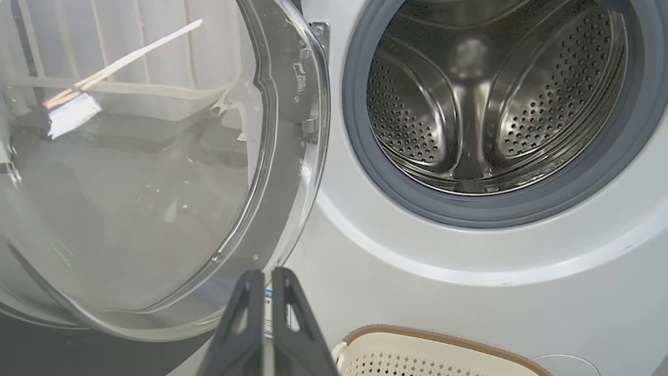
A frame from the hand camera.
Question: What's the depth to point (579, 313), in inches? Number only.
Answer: 20.8

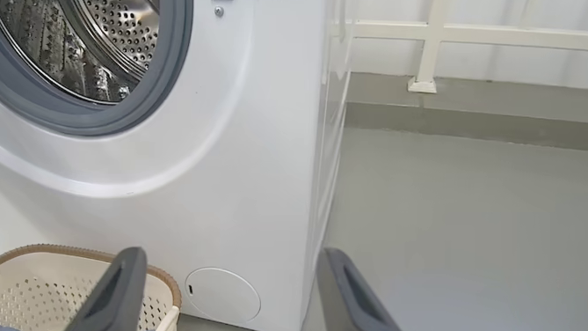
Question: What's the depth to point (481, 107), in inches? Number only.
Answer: 45.8

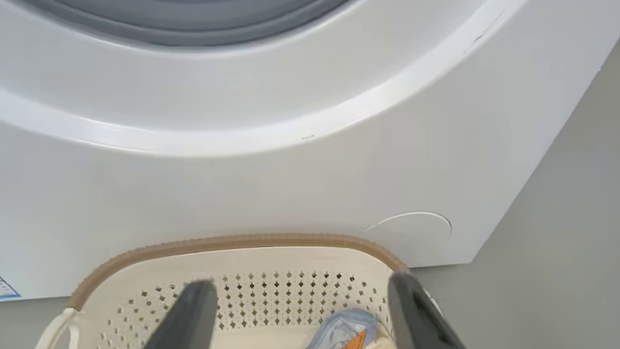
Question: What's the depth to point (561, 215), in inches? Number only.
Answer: 23.6

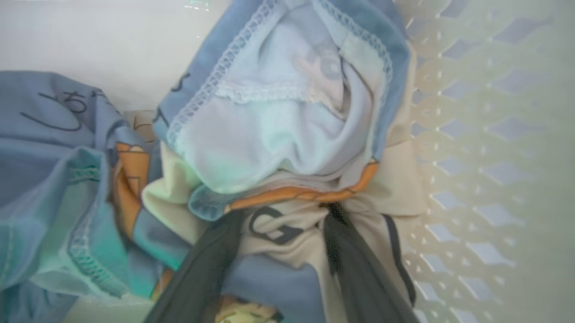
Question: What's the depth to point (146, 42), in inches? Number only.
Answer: 4.2

